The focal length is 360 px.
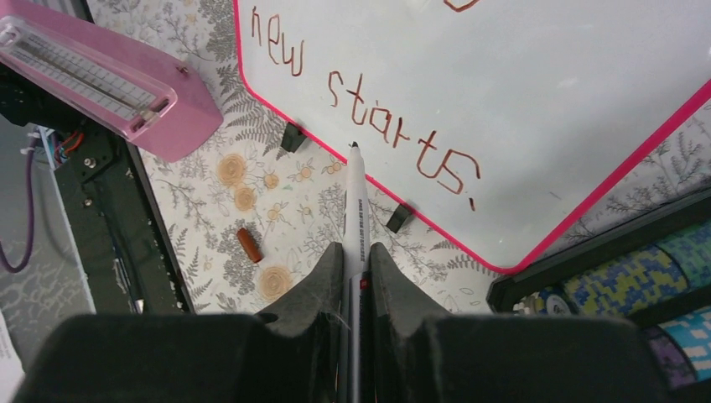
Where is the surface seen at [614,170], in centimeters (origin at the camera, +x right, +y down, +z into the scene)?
(14.7, -2.1, 20.7)

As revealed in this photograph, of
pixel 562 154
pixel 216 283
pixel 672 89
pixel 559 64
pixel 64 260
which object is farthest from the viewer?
pixel 64 260

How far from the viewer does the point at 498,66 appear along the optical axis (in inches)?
8.66

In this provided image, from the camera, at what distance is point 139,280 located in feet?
1.484

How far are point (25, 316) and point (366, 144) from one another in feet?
1.771

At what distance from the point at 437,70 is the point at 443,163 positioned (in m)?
0.073

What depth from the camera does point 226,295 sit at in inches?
16.35

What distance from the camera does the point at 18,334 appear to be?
1.630 ft

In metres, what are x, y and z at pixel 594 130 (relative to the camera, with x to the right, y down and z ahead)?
(0.133, -0.042, 0.203)

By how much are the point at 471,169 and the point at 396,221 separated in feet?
0.303

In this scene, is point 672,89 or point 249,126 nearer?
point 672,89

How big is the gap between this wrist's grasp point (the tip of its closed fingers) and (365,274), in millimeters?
31

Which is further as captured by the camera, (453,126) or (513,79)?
(453,126)

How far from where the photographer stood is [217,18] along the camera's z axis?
1.545 ft

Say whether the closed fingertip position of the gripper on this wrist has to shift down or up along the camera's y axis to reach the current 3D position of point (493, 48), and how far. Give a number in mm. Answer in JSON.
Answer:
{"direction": "up", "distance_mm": 113}

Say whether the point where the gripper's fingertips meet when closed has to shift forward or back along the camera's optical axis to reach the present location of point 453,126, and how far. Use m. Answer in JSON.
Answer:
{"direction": "forward", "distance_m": 0.114}

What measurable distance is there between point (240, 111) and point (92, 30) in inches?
6.17

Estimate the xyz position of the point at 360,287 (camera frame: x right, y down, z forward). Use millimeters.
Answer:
(0, 26, 114)

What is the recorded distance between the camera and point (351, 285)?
11.5 centimetres

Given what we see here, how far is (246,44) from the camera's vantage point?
1.199 ft

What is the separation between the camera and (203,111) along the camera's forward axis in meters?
0.421

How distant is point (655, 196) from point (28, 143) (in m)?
0.794

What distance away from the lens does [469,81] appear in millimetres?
237

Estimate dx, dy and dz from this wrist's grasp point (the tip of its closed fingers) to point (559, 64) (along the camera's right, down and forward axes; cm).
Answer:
(11.1, -9.6, 4.9)

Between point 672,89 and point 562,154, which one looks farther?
point 562,154

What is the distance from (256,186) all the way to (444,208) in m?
0.223

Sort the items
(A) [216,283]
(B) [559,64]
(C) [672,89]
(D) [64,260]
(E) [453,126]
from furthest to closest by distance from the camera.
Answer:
(D) [64,260], (A) [216,283], (E) [453,126], (B) [559,64], (C) [672,89]
